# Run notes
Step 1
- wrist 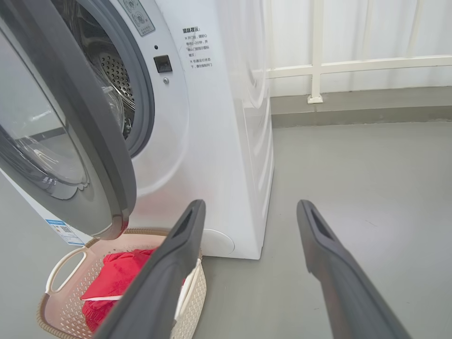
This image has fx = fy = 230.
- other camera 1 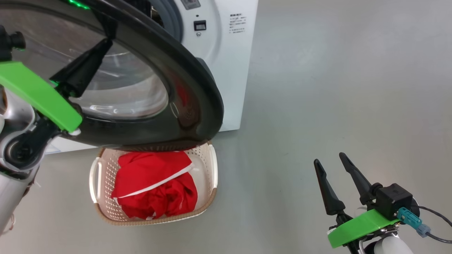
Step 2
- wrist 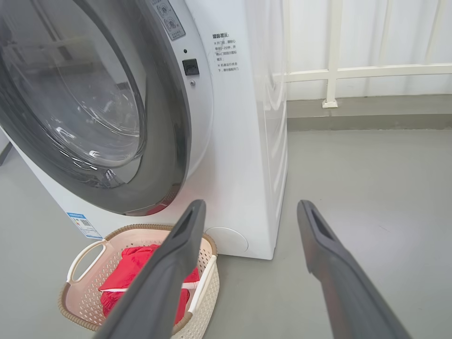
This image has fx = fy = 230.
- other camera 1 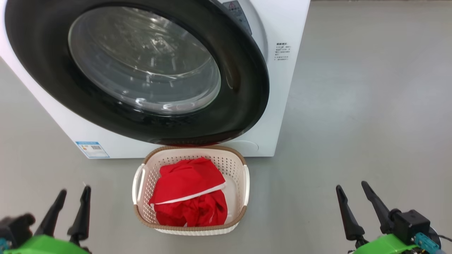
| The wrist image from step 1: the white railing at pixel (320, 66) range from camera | 1050 mm. |
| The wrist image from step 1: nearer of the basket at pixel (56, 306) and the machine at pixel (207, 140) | The machine. |
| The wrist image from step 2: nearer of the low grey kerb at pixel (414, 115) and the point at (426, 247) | The point at (426, 247). |
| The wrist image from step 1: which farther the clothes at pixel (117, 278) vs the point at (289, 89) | The point at (289, 89). |
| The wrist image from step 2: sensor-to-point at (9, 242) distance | 865 mm. |
